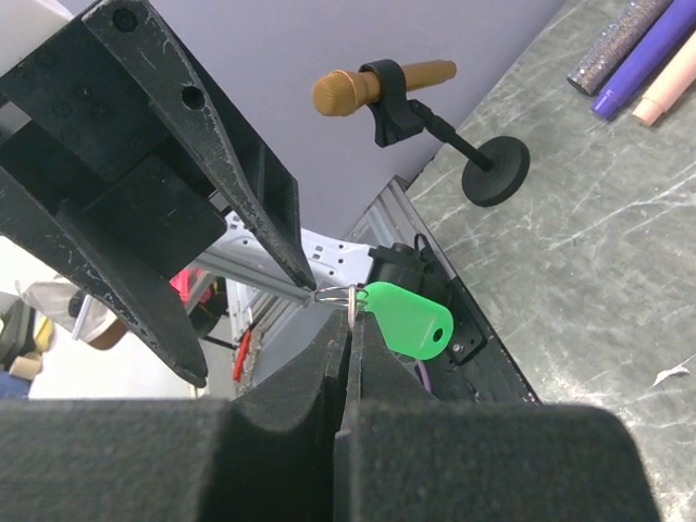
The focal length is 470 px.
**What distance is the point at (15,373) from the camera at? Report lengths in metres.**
2.574 m or so.

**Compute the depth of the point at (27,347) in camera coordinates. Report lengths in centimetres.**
Approximately 269.3 cm.

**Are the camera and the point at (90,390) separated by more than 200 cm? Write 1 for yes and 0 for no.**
1

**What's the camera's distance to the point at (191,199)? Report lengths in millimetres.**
Roughly 215 mm from the viewpoint.

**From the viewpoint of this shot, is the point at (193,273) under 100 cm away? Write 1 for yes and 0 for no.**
0

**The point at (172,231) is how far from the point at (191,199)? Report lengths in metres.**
Straight line: 0.017 m.

